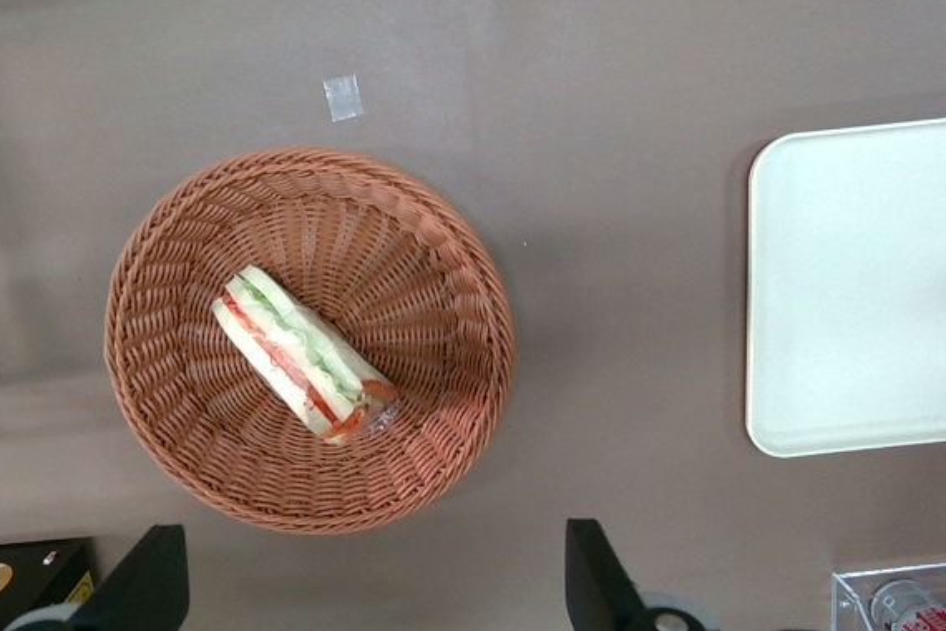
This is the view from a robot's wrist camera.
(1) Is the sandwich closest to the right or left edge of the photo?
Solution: Left
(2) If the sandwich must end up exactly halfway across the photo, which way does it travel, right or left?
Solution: Right
